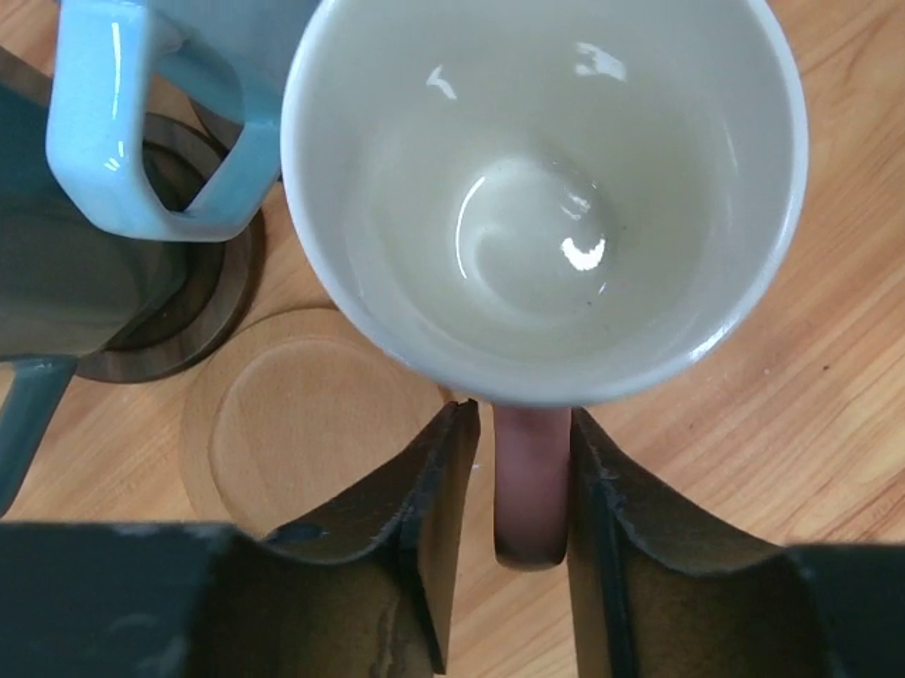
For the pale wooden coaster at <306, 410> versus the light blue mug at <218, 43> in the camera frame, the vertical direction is down.
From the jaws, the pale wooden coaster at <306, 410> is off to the left as seen in the photo.
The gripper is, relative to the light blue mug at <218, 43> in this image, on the right.
